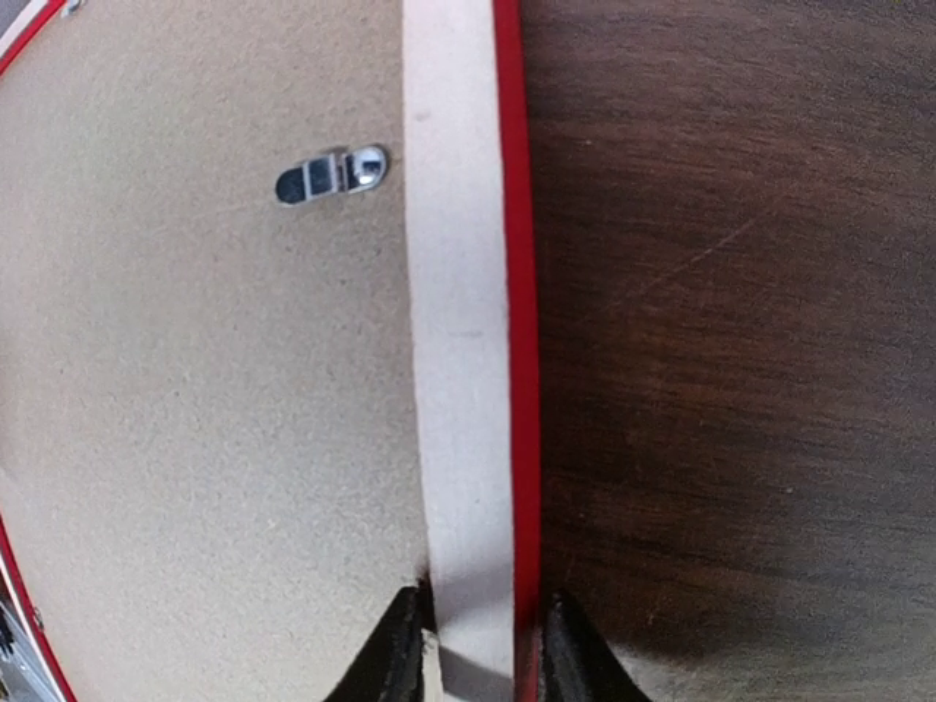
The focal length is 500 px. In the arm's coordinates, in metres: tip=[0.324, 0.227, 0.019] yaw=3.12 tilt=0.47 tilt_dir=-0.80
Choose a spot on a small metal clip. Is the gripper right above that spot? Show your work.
Small metal clip: at (340, 171)
Going straight down, the gripper lands at: (483, 613)
Error right in the picture ≈ -0.028 m
Error up in the picture ≈ 0.090 m
Picture right, in the arm's axes = (cos(yaw), sin(yaw)) = (cos(3.12), sin(3.12)) = (-1.000, 0.022)
Picture up, in the arm's axes = (-sin(yaw), cos(yaw)) = (-0.022, -1.000)
Move = error right × picture right + error up × picture up = -0.028 × (-1.000, 0.022) + 0.090 × (-0.022, -1.000) = (0.026, -0.091) m
New position = tip + move = (0.324, 0.227) + (0.026, -0.091) = (0.350, 0.136) m
Distance to move = √(0.026² + (-0.091)²) = 0.095 m
Lined up (within 0.02 m)? 0.095 ≥ 0.02, so no
